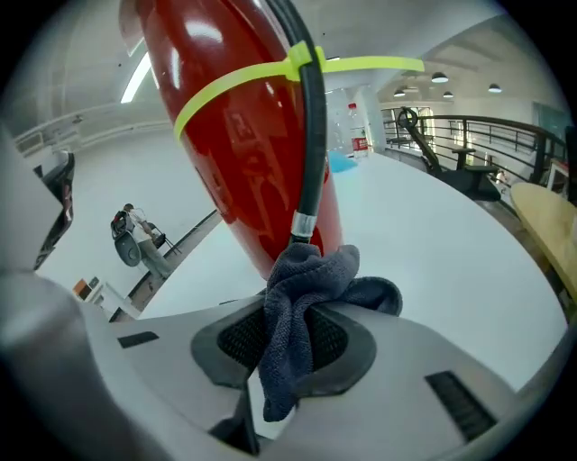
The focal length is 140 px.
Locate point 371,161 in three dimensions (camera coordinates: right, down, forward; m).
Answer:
(0.329, -0.257, 0.445)

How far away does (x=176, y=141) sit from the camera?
280.6cm

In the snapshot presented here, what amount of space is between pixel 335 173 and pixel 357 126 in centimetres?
23.9

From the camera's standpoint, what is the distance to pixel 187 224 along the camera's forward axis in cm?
319.6

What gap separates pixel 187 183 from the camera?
3231 millimetres

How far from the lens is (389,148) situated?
3.598 metres

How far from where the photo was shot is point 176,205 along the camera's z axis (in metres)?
2.912

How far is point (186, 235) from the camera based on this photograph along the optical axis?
3.097 meters

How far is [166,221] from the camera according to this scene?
2652 millimetres

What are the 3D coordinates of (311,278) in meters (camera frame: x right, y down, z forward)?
(0.016, 0.033, 0.085)

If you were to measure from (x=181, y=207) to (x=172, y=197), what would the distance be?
0.348 metres

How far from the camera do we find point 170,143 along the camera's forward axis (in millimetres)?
2671

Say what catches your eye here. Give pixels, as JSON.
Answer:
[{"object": "extinguisher", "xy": [239, 144]}, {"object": "dark grey cloth", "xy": [302, 302]}, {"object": "yellow-green strap", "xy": [242, 79]}]
